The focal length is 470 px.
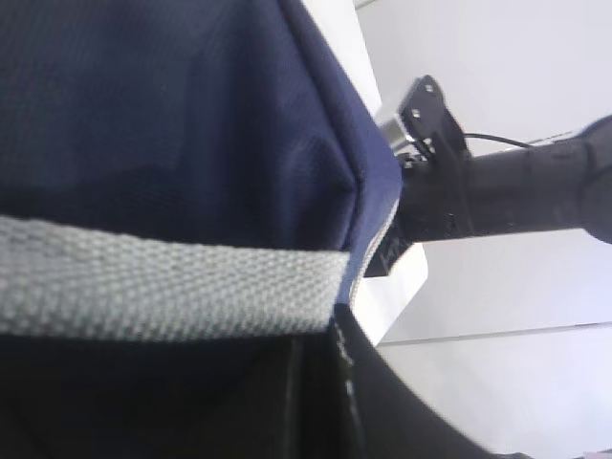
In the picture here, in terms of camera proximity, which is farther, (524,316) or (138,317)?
(524,316)

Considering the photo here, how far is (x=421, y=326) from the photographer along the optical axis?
1.082 meters

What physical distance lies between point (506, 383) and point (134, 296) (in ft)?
3.662

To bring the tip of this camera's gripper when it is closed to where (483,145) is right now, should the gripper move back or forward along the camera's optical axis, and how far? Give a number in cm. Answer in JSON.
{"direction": "forward", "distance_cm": 82.5}

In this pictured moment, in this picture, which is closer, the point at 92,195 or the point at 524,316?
the point at 92,195

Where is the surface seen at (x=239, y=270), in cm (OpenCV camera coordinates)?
(-1.3, 1.1, 9.2)

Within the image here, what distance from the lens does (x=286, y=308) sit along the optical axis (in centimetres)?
9.5

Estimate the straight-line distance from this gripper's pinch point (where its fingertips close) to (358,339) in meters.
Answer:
0.027

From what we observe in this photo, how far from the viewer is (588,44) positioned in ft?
2.717

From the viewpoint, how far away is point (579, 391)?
97.4 cm

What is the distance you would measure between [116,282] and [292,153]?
4.8cm

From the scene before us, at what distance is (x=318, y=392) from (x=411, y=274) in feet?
2.677

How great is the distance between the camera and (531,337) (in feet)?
3.256

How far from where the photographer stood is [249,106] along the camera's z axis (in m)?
0.113

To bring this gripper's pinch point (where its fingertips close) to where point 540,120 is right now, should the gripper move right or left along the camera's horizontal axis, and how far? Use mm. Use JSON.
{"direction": "right", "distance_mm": 442}

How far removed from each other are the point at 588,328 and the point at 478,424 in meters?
0.329

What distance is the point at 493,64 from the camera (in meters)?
0.905

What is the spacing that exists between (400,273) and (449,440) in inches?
30.40

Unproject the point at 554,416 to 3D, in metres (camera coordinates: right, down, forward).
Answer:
(0.526, 0.429, 1.006)

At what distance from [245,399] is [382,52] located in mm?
1001

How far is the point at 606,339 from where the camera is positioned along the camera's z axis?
0.929m

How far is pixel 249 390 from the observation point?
0.256ft

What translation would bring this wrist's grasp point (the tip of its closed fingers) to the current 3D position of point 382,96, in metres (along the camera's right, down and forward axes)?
(0.162, -0.283, 0.884)

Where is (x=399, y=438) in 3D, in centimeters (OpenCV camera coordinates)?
(1.3, 3.1, 6.5)

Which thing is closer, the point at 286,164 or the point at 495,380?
the point at 286,164
